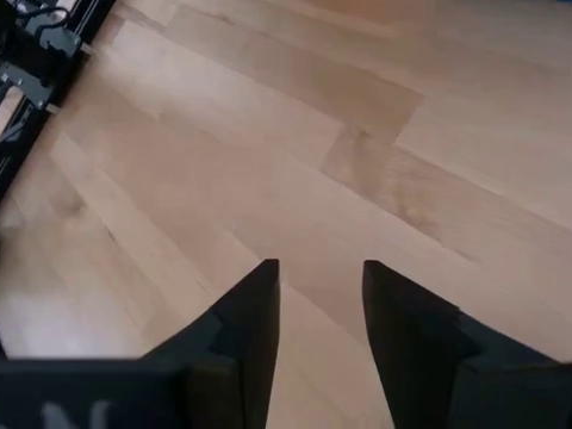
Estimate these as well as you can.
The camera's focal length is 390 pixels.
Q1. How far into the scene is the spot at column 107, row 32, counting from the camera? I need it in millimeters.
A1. 623mm.

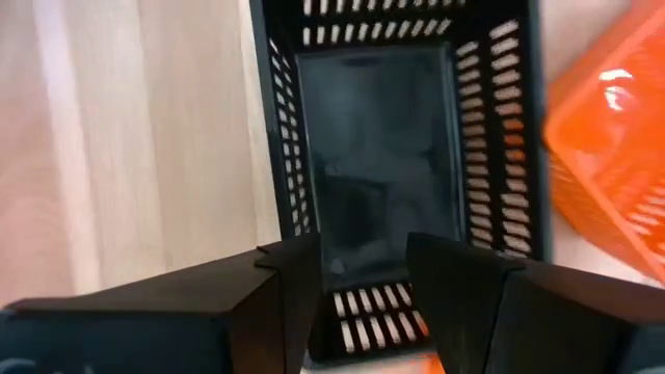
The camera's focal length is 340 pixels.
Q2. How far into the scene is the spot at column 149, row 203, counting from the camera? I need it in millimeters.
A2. 192mm.

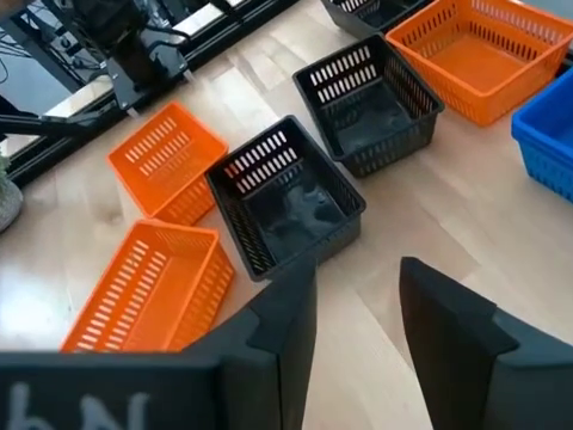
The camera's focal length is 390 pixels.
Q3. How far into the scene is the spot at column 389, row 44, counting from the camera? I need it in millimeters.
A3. 403mm.

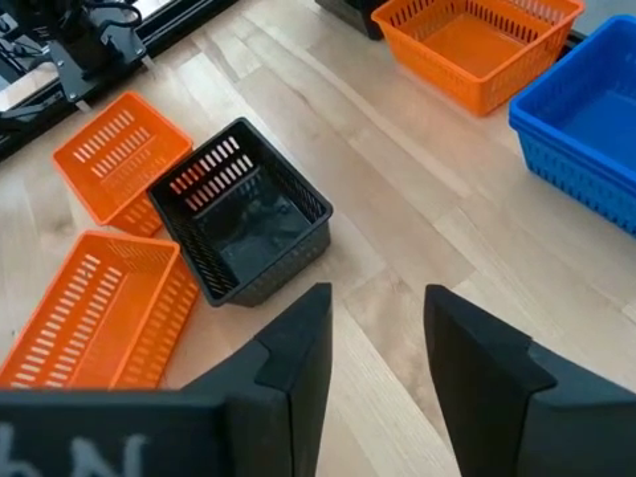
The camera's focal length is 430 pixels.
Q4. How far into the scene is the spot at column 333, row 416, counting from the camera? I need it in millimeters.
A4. 293mm.

